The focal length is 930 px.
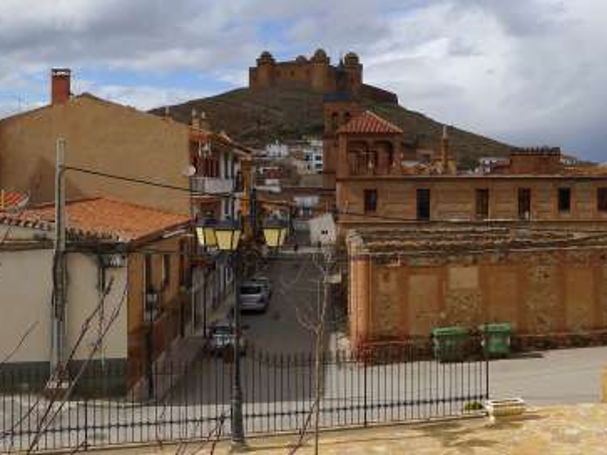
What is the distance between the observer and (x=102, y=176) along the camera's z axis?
105ft

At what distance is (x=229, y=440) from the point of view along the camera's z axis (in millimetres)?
15839

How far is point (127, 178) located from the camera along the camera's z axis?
32.1 metres

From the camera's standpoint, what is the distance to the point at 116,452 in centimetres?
1557

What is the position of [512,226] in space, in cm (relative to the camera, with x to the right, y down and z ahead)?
(1003, -4, 4440)

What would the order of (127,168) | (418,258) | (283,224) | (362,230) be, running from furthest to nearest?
(362,230) > (127,168) > (418,258) > (283,224)

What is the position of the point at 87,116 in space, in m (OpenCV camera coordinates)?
(-7.45, -3.84, 32.17)

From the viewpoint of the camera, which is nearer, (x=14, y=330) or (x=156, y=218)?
(x=14, y=330)

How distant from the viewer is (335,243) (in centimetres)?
4689

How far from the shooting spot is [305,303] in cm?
4063

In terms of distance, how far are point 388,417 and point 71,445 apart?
630 centimetres

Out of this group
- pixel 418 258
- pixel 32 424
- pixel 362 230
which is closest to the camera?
pixel 32 424

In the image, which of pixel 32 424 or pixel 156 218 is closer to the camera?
pixel 32 424

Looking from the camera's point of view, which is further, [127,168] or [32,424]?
[127,168]

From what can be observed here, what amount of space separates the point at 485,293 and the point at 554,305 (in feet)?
7.89

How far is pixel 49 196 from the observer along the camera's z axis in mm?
32122

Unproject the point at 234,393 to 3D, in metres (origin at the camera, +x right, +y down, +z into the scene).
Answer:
(-1.07, 2.60, 14.52)

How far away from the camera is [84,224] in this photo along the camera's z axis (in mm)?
22574

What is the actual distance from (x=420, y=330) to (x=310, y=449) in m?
12.9

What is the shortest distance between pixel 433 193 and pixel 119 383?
2651cm

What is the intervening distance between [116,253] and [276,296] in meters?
22.8

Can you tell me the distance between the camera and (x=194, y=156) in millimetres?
34276

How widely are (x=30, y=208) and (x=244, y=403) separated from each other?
8.59m
